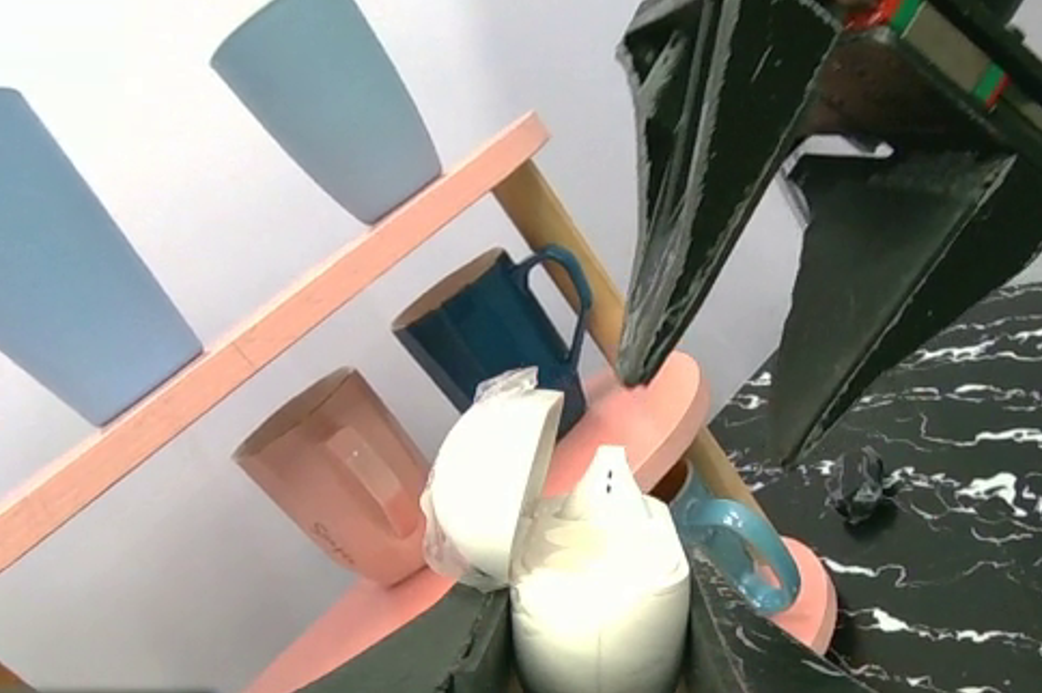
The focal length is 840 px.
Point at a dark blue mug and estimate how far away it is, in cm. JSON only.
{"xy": [474, 328], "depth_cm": 46.7}
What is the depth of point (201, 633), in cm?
63.1
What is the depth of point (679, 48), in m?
0.202
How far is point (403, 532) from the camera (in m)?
0.450
